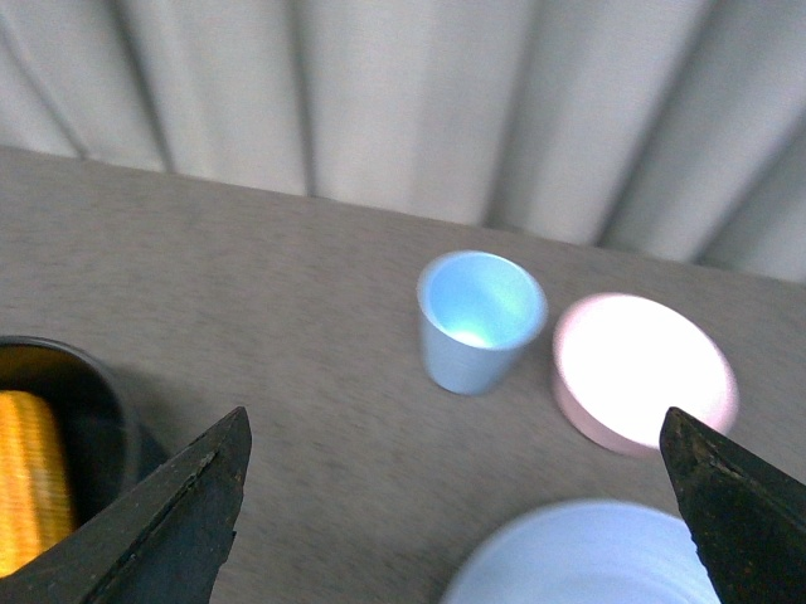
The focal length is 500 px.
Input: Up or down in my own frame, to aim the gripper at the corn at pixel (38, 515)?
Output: down
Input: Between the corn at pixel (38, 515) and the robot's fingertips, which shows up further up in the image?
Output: the robot's fingertips
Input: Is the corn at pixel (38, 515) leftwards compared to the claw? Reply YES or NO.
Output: YES
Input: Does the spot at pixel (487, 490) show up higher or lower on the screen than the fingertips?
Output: lower
